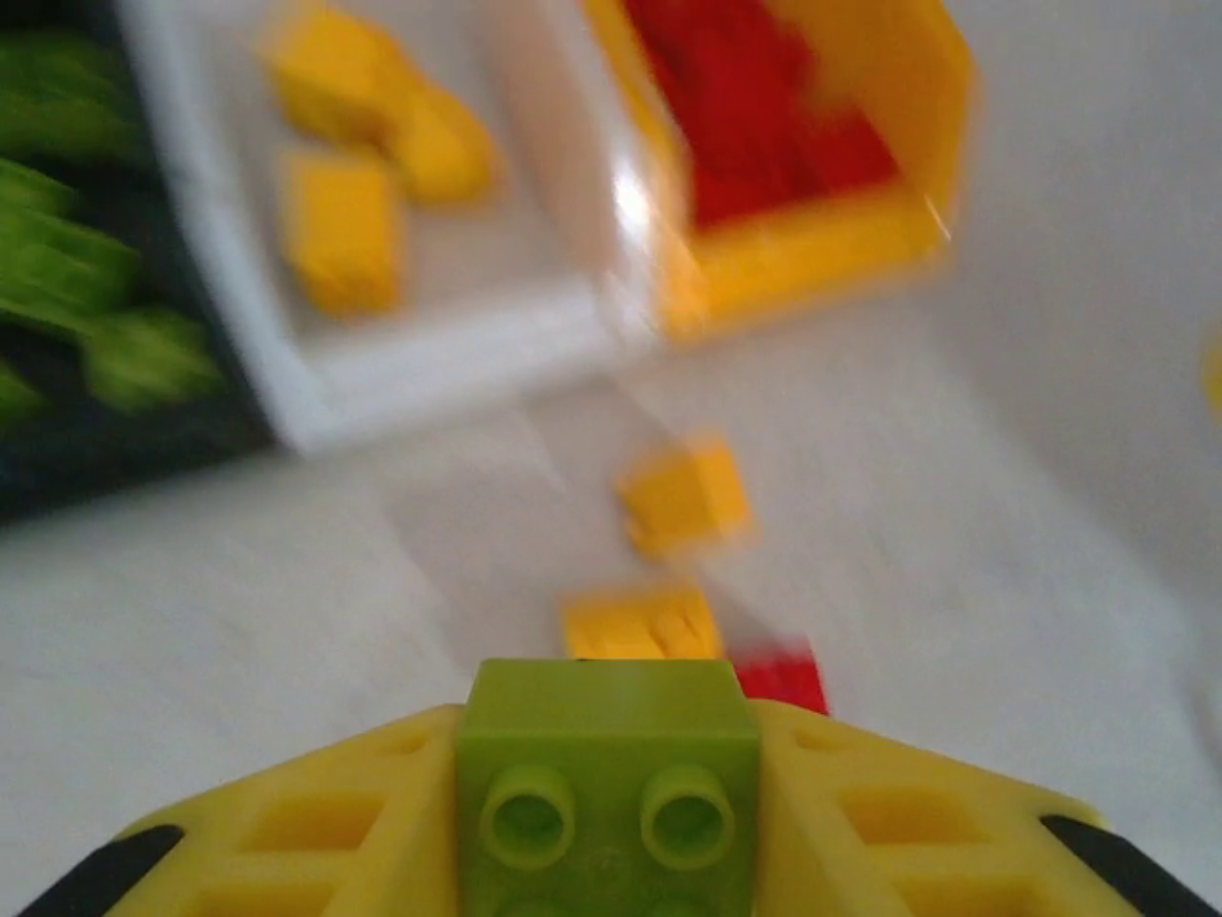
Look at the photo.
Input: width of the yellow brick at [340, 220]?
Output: 3.5 cm
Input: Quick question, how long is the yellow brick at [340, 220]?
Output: 5.2 cm
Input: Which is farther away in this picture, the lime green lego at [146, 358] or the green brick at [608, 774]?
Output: The lime green lego
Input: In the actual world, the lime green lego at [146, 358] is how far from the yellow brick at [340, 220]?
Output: 7.3 cm
